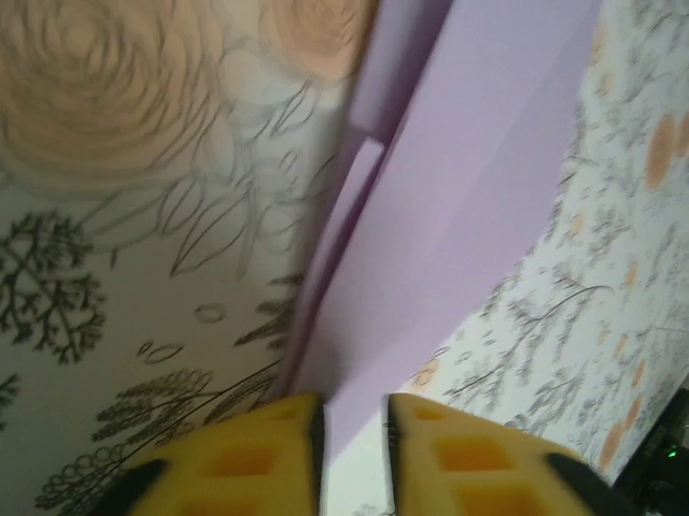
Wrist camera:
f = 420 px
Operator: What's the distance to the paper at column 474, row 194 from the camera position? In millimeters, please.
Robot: 120mm, roughly.
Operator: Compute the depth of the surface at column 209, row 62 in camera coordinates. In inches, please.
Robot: Looks like 2.7in.
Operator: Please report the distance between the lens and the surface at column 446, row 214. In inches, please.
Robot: 4.4in or so.
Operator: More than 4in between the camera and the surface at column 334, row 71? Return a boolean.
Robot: False
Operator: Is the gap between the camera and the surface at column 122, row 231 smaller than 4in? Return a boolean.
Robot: True
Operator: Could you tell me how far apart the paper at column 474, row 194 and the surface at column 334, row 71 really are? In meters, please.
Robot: Somewhere around 0.057m.
